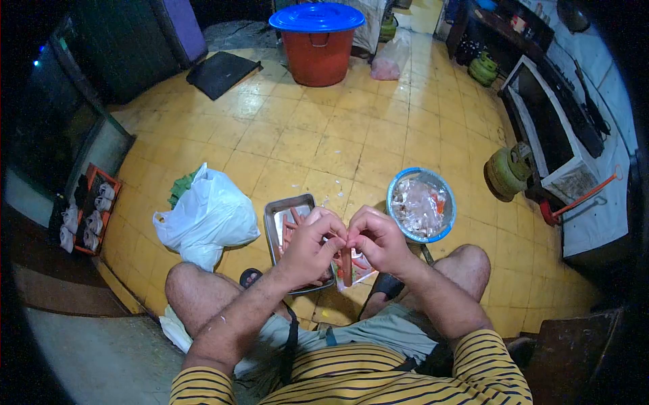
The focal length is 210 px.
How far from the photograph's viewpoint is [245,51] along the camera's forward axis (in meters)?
1.220

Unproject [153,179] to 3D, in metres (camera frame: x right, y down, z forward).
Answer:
(-0.941, -0.123, 0.858)

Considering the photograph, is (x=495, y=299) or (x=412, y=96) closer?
(x=495, y=299)

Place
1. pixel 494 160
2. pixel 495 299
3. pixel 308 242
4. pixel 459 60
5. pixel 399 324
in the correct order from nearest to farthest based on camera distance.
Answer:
1. pixel 308 242
2. pixel 399 324
3. pixel 495 299
4. pixel 494 160
5. pixel 459 60

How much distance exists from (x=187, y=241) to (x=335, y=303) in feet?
1.937

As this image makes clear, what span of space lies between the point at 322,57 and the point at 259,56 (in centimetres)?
66.8

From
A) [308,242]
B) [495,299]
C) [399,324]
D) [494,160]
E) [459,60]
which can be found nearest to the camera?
[308,242]

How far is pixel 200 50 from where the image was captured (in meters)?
1.302

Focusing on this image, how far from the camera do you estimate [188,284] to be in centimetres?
30.7

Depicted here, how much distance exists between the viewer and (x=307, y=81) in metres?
1.030

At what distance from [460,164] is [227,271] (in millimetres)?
1186

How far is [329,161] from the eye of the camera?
90.7 centimetres

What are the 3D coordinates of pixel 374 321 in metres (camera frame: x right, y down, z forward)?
(0.122, 0.295, 0.444)

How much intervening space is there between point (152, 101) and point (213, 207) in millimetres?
1370

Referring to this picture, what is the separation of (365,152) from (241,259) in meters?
0.700

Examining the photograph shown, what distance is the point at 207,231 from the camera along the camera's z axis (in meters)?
0.644

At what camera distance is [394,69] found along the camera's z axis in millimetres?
1037

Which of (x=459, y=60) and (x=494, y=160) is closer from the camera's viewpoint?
(x=494, y=160)

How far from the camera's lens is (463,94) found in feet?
3.556

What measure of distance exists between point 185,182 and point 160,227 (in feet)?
0.735

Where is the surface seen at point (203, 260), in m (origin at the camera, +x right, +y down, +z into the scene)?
(-0.438, 0.212, 0.643)

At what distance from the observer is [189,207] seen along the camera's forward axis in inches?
26.61

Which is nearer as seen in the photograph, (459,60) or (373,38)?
(373,38)
